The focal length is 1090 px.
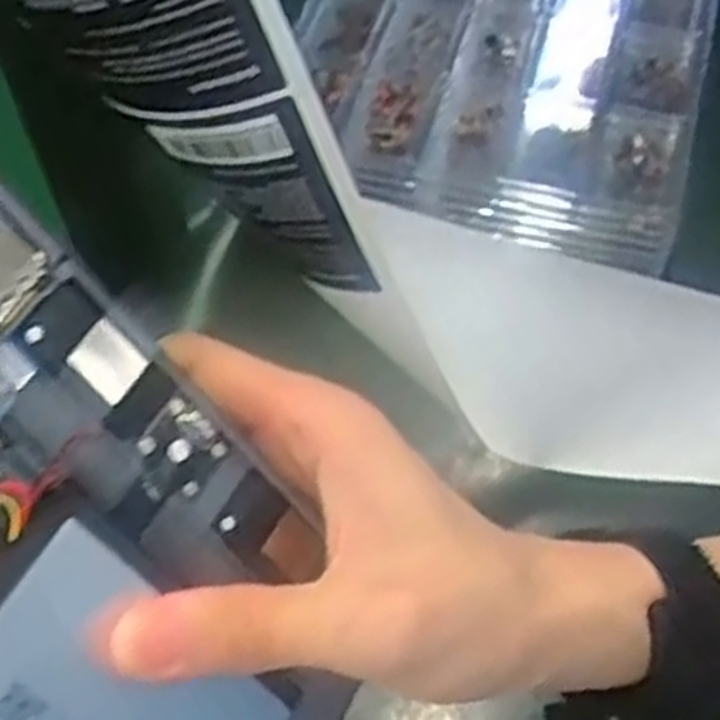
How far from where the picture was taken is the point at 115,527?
252mm

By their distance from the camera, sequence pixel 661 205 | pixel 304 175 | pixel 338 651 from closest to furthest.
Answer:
1. pixel 338 651
2. pixel 304 175
3. pixel 661 205

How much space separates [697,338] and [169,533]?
311 mm

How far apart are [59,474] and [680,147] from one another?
0.368m

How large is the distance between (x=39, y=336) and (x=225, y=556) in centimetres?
7.3

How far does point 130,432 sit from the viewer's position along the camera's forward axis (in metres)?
0.255

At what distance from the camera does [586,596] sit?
297 millimetres

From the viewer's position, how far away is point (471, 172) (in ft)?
1.716

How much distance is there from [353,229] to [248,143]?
0.138 ft

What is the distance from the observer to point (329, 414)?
0.933ft

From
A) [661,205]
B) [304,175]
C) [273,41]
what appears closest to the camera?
[273,41]

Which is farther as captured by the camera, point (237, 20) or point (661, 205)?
point (661, 205)

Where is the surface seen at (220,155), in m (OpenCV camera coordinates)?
(-0.039, -0.058, 0.307)

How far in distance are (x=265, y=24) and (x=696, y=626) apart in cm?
20.3

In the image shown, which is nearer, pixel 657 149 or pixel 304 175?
pixel 304 175

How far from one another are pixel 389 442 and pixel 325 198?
0.075 meters

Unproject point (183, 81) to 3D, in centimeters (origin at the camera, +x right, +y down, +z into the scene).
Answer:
(-4.6, -7.3, 28.6)

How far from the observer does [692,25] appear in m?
0.557

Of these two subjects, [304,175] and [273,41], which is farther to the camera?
[304,175]

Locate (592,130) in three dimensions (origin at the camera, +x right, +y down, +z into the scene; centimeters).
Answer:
(11.1, -11.0, 52.1)

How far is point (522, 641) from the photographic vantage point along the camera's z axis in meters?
0.286

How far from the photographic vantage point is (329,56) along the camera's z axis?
0.557 m

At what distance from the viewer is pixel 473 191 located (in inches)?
20.36
